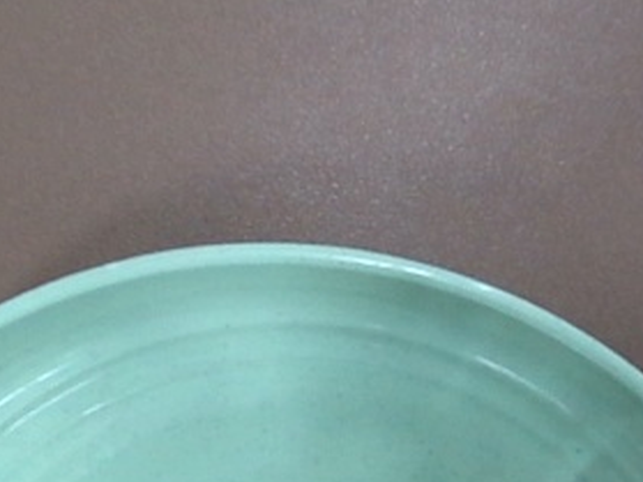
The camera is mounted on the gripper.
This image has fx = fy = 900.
Operator: What distance is the spot at <482, 194> from the camera at? In mm, please. Number only.
Robot: 170
Operator: Checking: how far is the spot at <233, 137> from my camera right now? In mm, please. Number only.
Robot: 177
Operator: Tell me the distance from the viewpoint to the spot at <250, 95>. In mm, please. Number only.
Robot: 177
Operator: How far from the camera would you say the spot at <284, 464> is? In mm, please. Number only.
Robot: 170
Operator: What's the camera depth reading for the spot at <323, 146>? In mm, please. Number only.
Robot: 174
